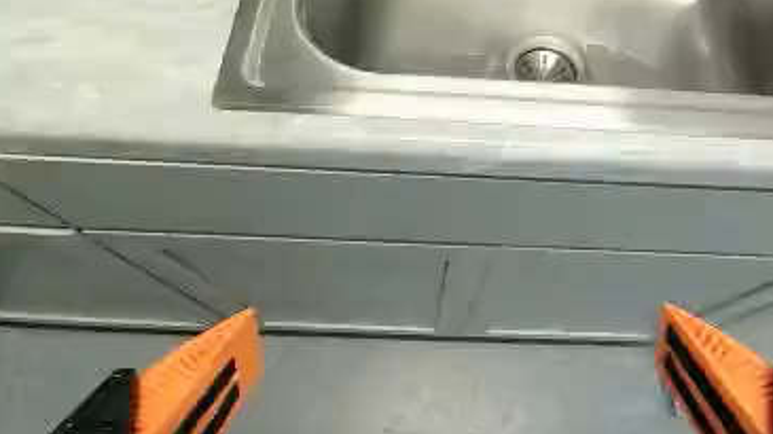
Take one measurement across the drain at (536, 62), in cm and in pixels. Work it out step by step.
True span ≈ 8.7 cm
Opposite edges: (513, 62), (577, 62)
Apparent span = 577 - 513 = 64 px
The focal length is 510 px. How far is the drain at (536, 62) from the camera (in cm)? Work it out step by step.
Distance = focal length * true span / apparent span = 510 * 8.7 / 64 = 69.3 cm
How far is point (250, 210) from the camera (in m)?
0.471
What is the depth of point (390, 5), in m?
0.687
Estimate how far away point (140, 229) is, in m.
0.525
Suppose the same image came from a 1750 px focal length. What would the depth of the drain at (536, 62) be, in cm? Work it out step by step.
Distance = focal length * true span / apparent span = 1750 * 8.7 / 64 = 237.9 cm
